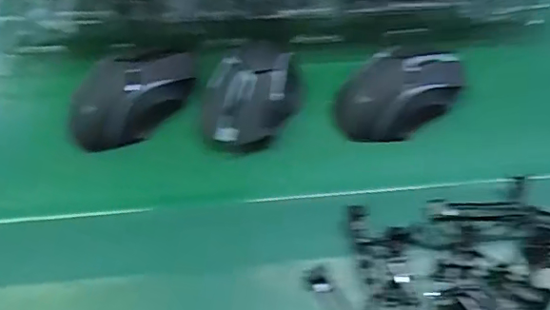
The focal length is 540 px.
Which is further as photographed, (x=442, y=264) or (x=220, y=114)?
(x=220, y=114)

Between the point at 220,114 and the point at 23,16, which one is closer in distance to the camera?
the point at 220,114

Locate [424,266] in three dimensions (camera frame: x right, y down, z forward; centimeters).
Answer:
(10.0, 7.5, 36.0)

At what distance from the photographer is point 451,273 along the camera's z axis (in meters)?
0.362

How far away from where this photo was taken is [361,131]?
0.427 m

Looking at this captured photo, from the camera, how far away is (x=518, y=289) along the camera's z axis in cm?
34.8

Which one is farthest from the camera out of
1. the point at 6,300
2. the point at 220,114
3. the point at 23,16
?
the point at 23,16

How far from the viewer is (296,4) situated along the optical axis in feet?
1.545

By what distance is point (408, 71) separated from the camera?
419 mm

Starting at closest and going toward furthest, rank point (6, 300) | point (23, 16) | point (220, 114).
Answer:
point (6, 300) → point (220, 114) → point (23, 16)

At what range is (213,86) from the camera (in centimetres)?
43.1

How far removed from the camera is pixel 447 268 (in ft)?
1.190

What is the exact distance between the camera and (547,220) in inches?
15.03

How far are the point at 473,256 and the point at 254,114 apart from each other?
18.7cm

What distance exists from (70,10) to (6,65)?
0.258ft

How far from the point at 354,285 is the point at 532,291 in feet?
0.370

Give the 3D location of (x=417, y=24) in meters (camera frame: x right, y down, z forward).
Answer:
(0.132, -0.122, 0.502)

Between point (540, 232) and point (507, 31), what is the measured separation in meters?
0.230

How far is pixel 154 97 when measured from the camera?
0.432 metres

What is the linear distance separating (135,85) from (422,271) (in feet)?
0.826

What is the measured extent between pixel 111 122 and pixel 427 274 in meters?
0.257

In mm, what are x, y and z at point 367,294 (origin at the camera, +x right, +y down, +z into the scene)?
(61, 91, 354)

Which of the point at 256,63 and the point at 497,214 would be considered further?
the point at 256,63
